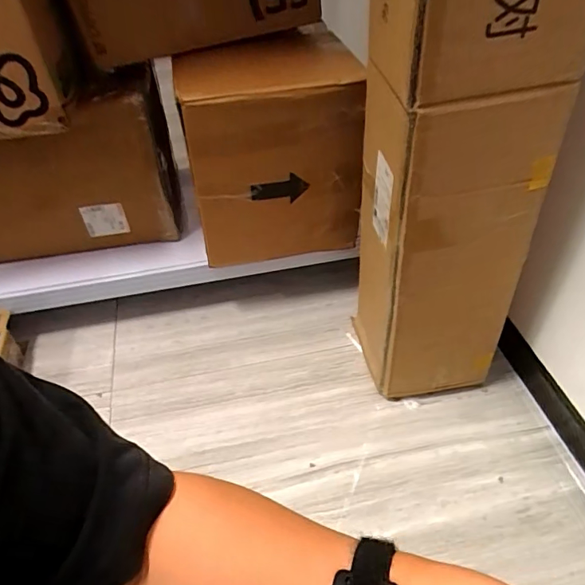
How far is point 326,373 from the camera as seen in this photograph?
913mm

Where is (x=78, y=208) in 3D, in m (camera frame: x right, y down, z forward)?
(-0.411, -0.162, 0.888)

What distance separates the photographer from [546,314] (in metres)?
0.76

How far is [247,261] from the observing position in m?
0.92

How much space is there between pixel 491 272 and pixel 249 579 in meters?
0.55

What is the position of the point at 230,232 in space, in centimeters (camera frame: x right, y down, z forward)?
(-11.6, -11.3, 86.7)

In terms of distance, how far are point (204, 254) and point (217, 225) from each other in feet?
0.42

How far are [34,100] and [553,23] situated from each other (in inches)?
26.35

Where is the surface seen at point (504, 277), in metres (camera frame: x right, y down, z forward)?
(0.310, -0.022, 0.675)

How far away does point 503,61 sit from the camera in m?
0.48

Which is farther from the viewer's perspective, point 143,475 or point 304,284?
point 304,284

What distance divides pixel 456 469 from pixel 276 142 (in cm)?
61.7

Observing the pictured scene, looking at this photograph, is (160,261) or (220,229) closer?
(220,229)

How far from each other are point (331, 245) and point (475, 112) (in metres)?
0.46

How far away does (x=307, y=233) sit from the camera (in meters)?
0.90

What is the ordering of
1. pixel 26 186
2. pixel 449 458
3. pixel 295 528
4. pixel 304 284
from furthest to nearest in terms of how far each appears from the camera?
pixel 304 284 > pixel 26 186 > pixel 449 458 > pixel 295 528

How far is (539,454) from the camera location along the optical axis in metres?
0.79

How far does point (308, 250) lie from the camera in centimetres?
92.6

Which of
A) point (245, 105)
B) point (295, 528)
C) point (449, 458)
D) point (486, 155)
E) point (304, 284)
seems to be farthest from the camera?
point (304, 284)

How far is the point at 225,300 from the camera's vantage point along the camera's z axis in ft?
3.51

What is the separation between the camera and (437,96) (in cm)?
48.2

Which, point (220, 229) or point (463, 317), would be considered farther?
point (220, 229)

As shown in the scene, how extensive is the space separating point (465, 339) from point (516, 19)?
0.46 meters
